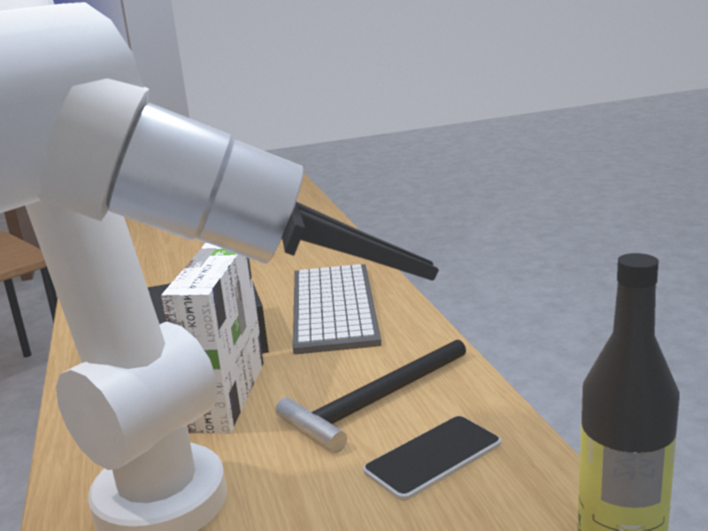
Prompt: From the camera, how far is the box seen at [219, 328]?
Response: 934 mm

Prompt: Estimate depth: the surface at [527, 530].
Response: 769 mm

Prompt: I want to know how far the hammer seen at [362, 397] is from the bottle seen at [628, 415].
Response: 423 mm

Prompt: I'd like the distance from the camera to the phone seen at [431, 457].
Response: 878 mm

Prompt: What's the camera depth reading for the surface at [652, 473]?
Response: 635 mm

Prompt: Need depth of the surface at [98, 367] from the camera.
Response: 743 mm

